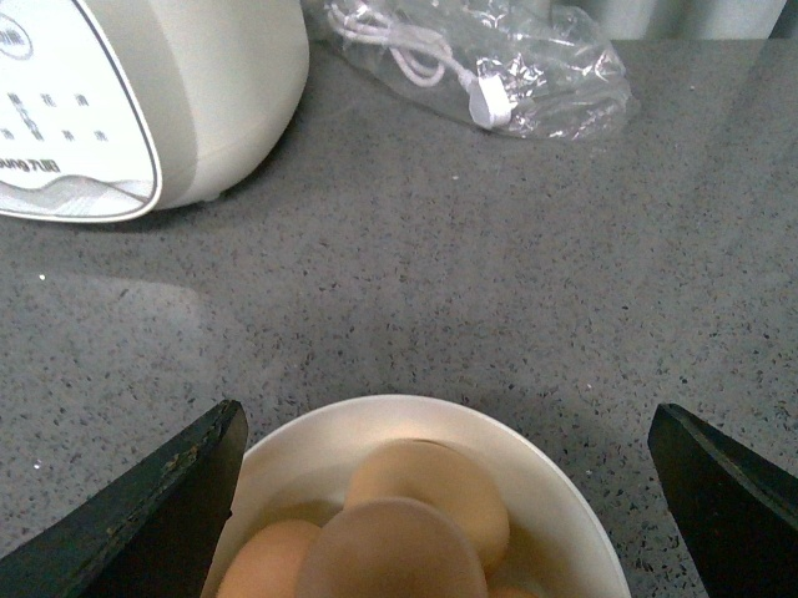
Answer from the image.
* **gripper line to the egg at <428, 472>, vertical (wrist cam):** down: 4 cm
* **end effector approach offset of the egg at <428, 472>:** 2 cm
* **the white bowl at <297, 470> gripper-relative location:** left: 4 cm, down: 5 cm, forward: 3 cm
